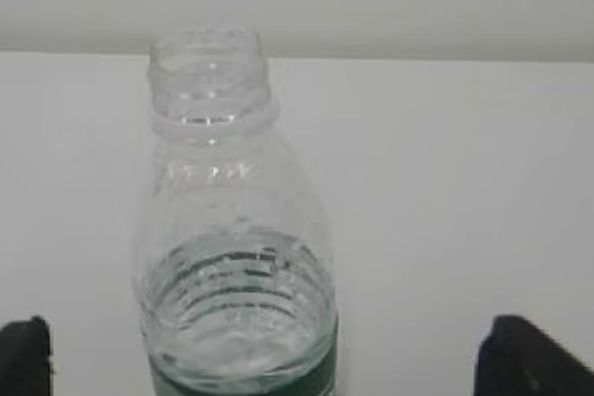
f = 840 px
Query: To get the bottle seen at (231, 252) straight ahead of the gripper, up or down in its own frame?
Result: Move the gripper down.
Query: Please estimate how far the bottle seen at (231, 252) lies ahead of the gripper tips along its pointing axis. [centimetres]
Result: Approx. 10.7cm.
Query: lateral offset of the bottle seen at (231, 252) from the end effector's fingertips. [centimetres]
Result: 0.5cm left, approximately.
